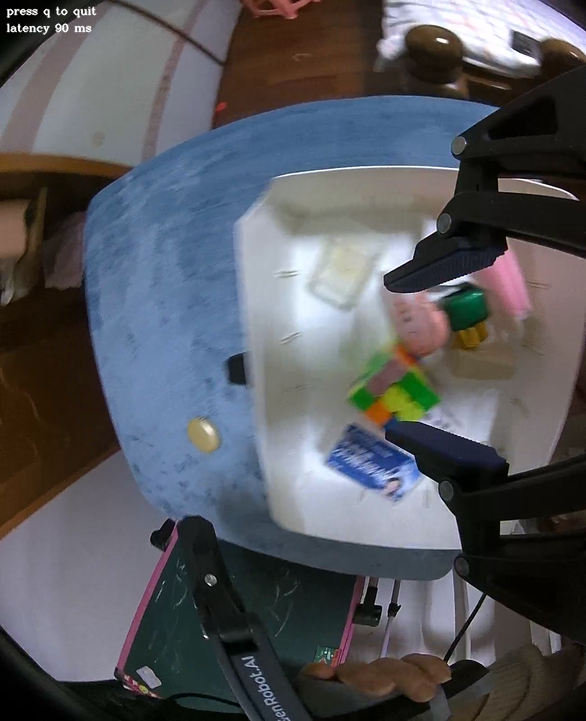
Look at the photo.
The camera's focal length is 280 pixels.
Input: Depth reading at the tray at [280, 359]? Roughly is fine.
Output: I'd say 233mm.
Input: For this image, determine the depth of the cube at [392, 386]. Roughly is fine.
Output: 198mm.
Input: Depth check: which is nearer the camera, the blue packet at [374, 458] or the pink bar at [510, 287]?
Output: That would be the pink bar.
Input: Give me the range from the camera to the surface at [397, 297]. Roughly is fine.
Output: Approximately 205mm.
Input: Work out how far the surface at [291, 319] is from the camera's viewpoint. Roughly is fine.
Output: Looks like 249mm.
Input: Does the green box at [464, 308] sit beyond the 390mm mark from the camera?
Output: no
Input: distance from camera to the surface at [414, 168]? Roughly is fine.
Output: 123mm.
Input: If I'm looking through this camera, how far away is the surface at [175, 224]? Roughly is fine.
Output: It's roughly 267mm from the lens.
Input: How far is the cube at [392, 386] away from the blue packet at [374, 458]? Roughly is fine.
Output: Best guess: 65mm.
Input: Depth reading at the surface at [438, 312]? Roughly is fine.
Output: Depth: 191mm.
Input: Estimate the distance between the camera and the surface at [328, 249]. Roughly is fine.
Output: Its depth is about 230mm.
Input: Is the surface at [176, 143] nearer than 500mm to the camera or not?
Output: no
